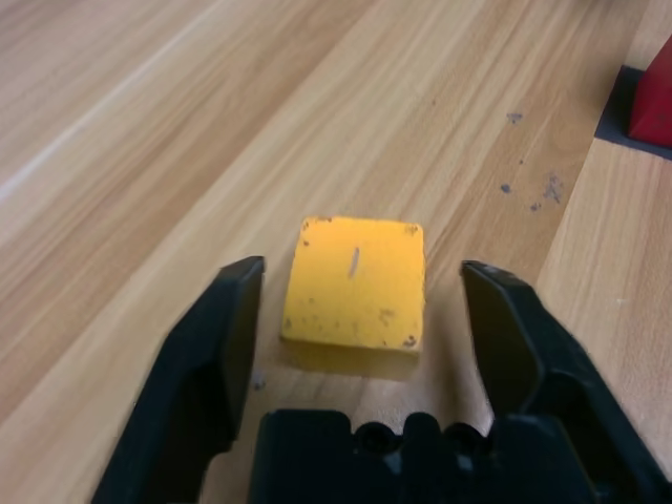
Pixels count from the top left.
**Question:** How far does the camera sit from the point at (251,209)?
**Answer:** approx. 168 mm

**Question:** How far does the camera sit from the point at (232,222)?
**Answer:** approx. 166 mm

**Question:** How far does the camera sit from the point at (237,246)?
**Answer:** approx. 160 mm

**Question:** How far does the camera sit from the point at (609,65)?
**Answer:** approx. 200 mm

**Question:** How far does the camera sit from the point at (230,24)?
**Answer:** approx. 234 mm

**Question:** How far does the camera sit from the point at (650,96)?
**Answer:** approx. 167 mm

